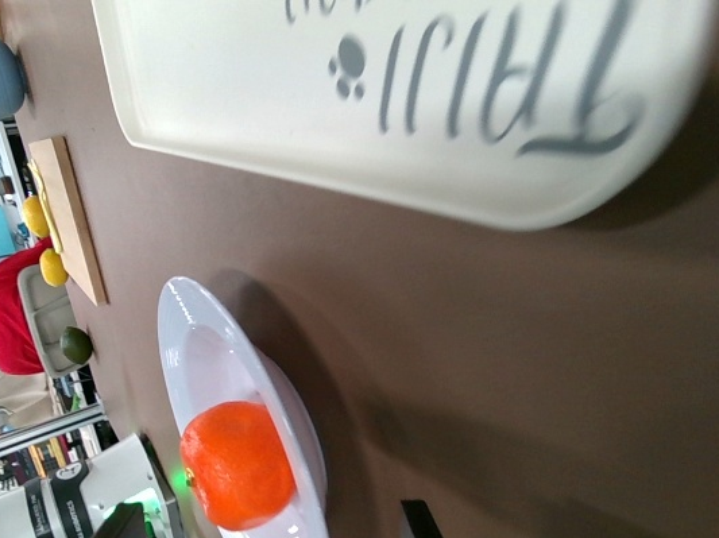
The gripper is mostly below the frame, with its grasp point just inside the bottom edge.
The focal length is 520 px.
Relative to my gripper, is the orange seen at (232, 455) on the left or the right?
left
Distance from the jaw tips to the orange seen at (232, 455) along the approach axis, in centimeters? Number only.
9.7
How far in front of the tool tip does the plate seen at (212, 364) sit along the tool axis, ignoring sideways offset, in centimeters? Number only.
18.6
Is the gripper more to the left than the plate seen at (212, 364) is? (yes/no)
No
